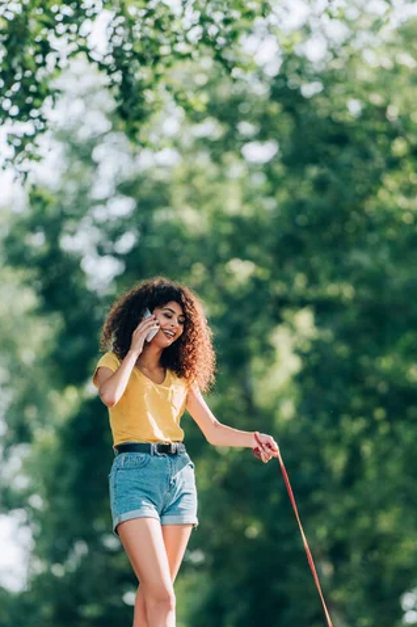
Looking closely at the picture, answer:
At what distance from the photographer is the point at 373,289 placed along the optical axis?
35545 millimetres

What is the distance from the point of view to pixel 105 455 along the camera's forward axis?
43.9m

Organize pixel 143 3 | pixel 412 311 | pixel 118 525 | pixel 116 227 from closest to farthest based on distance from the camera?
pixel 118 525 < pixel 143 3 < pixel 412 311 < pixel 116 227

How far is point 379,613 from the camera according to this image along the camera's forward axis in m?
40.4

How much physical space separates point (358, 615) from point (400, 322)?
681cm

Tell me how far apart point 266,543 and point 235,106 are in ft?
30.0

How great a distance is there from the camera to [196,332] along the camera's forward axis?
11.4 metres

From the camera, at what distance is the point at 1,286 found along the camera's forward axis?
63.1 metres

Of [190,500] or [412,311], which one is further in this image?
[412,311]

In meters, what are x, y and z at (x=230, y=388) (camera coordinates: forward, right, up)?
(43.27, 0.42, -1.48)

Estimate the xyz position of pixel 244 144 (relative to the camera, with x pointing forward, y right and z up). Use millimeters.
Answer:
(38063, 622, 2905)

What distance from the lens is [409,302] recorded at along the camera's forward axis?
34864 mm

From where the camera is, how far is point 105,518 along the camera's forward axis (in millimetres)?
45602

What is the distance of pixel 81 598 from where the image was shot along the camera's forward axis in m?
47.5

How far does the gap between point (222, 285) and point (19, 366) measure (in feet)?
65.5

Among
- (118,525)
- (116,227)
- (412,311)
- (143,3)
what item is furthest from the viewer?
(116,227)

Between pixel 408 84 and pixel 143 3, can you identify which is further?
pixel 408 84

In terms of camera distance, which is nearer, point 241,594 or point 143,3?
point 143,3

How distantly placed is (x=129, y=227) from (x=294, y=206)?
6359mm

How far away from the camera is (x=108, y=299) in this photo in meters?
42.0

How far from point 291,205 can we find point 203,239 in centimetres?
492

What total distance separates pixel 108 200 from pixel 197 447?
529 cm

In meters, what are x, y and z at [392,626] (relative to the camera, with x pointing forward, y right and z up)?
(39.96, 3.34, -5.68)
